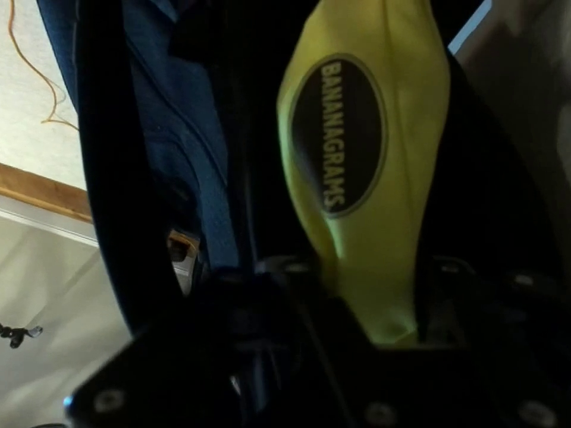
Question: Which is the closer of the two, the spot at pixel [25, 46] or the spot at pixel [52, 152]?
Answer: spot at pixel [25, 46]

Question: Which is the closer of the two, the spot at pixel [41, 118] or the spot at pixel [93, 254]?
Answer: spot at pixel [41, 118]

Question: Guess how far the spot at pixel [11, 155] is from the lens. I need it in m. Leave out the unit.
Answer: 2.53

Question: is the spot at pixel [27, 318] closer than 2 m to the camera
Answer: no

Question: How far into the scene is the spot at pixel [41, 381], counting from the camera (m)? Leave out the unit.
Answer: 2.65

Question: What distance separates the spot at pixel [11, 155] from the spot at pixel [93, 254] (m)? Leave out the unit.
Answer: 0.87

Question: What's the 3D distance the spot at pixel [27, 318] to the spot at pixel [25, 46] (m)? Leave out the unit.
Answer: 1.83

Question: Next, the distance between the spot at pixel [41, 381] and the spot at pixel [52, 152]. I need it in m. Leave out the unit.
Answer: 1.41

